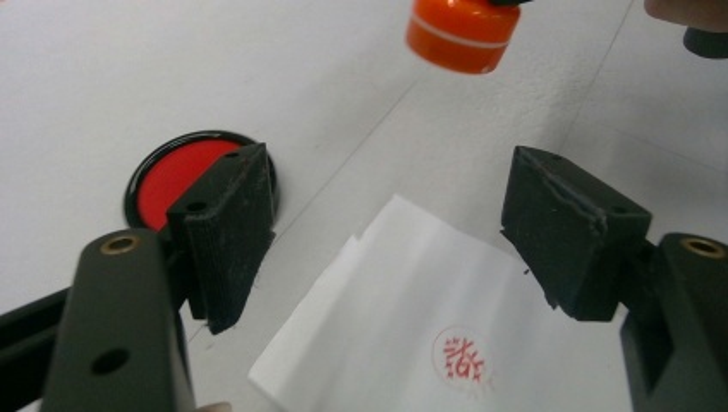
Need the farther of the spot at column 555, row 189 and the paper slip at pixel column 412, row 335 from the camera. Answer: The paper slip at pixel column 412, row 335, by depth.
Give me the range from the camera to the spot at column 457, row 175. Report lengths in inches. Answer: Roughly 7.6 inches.
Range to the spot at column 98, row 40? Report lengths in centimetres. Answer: Roughly 25.1 centimetres from the viewpoint.
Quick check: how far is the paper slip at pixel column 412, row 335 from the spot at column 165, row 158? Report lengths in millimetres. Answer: Best guess: 141 millimetres.
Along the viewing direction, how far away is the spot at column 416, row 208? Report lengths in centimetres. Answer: That's 18.1 centimetres.
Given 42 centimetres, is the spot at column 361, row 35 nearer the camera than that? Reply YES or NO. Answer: YES.
